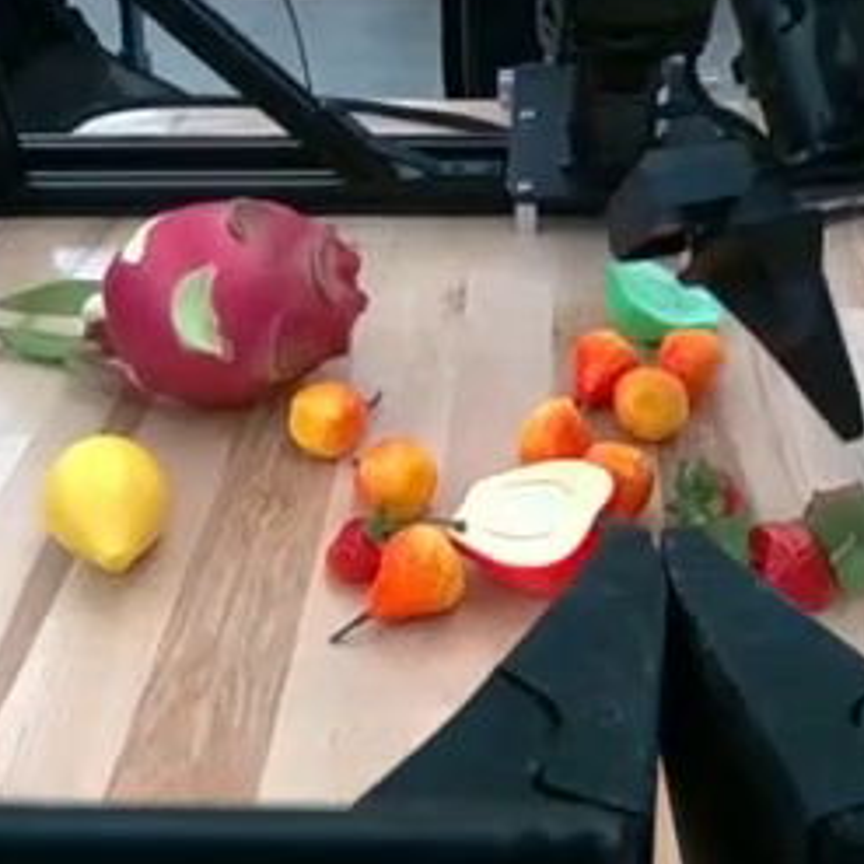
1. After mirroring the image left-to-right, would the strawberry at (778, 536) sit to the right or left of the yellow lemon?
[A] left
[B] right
A
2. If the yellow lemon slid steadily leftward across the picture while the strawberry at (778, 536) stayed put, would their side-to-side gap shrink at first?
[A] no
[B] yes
A
